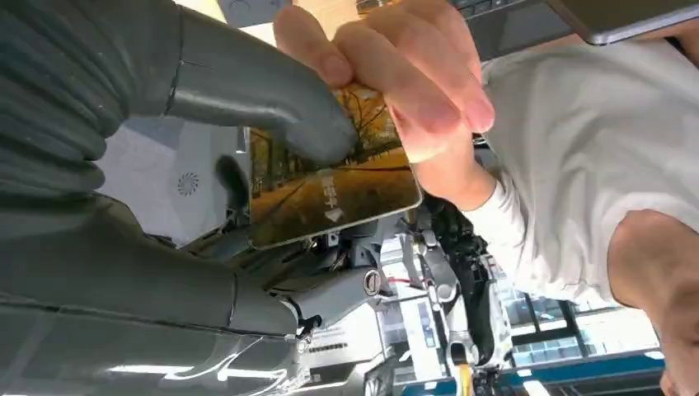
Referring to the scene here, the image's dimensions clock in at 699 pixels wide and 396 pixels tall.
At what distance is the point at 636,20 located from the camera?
4.92 inches

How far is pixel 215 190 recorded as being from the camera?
1313mm

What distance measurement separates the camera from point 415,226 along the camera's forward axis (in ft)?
6.14

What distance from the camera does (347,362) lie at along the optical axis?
282.68 inches
